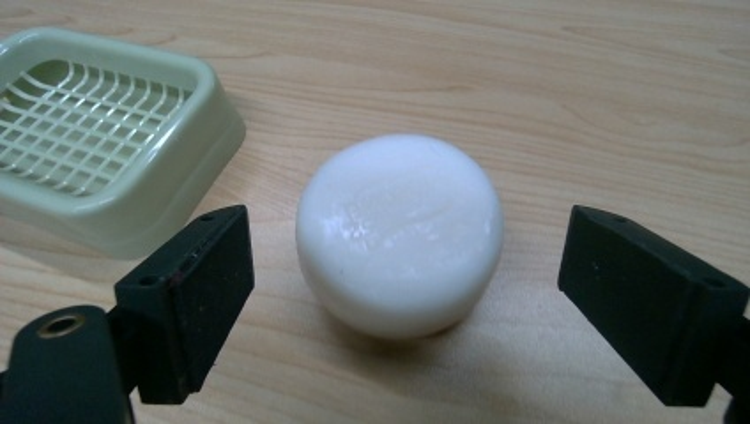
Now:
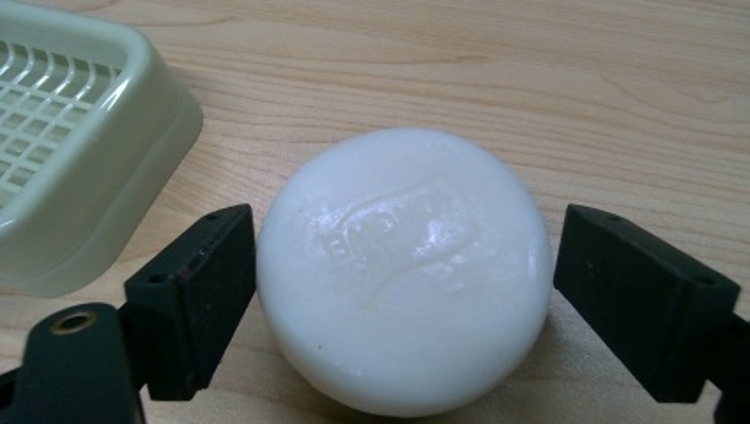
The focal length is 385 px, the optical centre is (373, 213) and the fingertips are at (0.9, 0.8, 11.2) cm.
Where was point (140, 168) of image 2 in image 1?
[200, 164]
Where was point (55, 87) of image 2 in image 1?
[135, 103]
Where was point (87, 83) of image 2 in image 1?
[160, 100]
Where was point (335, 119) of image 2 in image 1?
[350, 132]
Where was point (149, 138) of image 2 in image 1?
[208, 142]
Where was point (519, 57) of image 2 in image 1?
[497, 88]
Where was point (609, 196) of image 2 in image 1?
[561, 194]
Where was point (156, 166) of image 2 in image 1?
[211, 164]
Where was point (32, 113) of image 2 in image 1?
[119, 122]
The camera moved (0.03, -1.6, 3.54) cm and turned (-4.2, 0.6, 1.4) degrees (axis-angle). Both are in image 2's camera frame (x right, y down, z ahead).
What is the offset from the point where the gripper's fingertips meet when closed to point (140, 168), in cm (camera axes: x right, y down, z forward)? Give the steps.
In image 1: (200, 164)
Lens distortion: small
With the camera's turn undone = (200, 164) rotated by (4.2, -0.6, -1.4) degrees = (192, 139)
Disparity in x = 192 - 140 = 52 px
Pixels from centre = 192 - 373 = -181 px
Depth = (focal length * move right - pixels from centre * move ahead) / disparity = (385 * 0.03 - (-181) * 3.54) / 52 = (11.55 - (-640.74)) / 52 = 652.29 / 52 = 12.5 cm
Right of the camera = (x - centre x) * depth / focal length = (140 - 373) * 12.5 / 385 = -7.6 cm
Down from the camera = (y - centre y) * depth / focal length = (168 - 213) * 12.5 / 385 = -1.5 cm
Offset = (right, down, depth) - fingertips = (-7.6, -1.5, 12.5) - (0.9, 0.8, 11.2) = (-8.5, -2.3, 1.3) cm
Would the fingertips close on that exact spot? no
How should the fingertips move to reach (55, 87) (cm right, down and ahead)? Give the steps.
In image 1: (135, 103)
Lens distortion: small
With the camera's turn undone = (135, 103) rotated by (4.2, -0.6, -1.4) degrees = (121, 77)
Disparity in x = 121 - 55 = 66 px
Pixels from centre = 121 - 373 = -252 px
Depth = (focal length * move right - pixels from centre * move ahead) / disparity = (385 * 0.03 - (-252) * 3.54) / 66 = (11.55 - (-892.08)) / 66 = 903.63 / 66 = 13.7 cm
Right of the camera = (x - centre x) * depth / focal length = (55 - 373) * 13.7 / 385 = -11.3 cm
Down from the camera = (y - centre y) * depth / focal length = (87 - 213) * 13.7 / 385 = -4.5 cm
Offset = (right, down, depth) - fingertips = (-11.3, -4.5, 13.7) - (0.9, 0.8, 11.2) = (-12.2, -5.3, 2.5) cm
Would the fingertips close on that exact spot? no
